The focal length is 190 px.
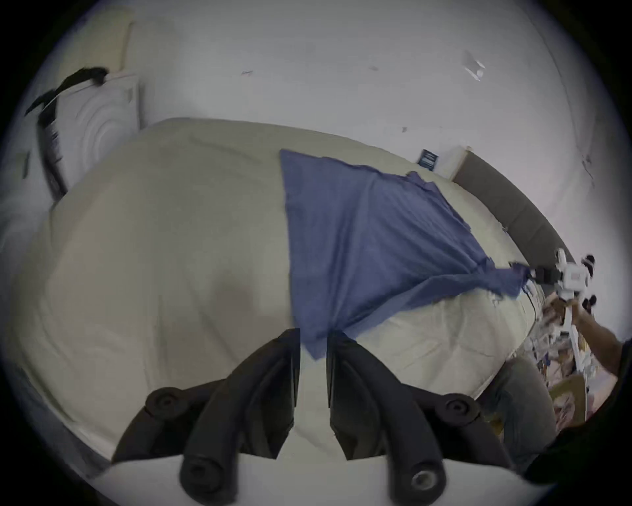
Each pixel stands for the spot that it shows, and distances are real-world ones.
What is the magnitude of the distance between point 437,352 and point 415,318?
63mm

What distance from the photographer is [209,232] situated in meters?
0.231

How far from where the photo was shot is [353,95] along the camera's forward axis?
0.764m

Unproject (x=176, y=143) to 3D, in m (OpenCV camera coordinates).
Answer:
(-0.424, -0.337, 0.397)

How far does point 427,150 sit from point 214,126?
1322mm

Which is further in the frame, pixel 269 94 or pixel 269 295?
pixel 269 94

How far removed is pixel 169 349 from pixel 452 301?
418 mm

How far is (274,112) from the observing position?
787 mm

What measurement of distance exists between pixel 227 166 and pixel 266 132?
1.242 feet

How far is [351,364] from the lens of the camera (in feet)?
0.231

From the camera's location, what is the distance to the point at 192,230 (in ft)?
0.734

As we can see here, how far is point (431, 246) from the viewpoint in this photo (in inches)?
13.68

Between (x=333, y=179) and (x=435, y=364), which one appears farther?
(x=333, y=179)

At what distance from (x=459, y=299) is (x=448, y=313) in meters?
0.061

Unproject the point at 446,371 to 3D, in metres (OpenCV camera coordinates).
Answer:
(0.180, 0.163, 0.184)

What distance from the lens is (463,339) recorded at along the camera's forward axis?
0.226 meters

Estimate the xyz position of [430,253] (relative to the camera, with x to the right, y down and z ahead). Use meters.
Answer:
(0.228, -0.001, 0.332)

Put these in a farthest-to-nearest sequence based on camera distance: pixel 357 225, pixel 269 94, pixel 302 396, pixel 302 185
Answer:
pixel 269 94, pixel 302 185, pixel 357 225, pixel 302 396

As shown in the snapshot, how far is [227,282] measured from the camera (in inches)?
7.65

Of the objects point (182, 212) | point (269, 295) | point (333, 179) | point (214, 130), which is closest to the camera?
point (269, 295)

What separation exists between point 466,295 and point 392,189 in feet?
1.079

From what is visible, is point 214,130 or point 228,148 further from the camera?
point 214,130

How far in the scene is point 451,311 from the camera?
0.258 m
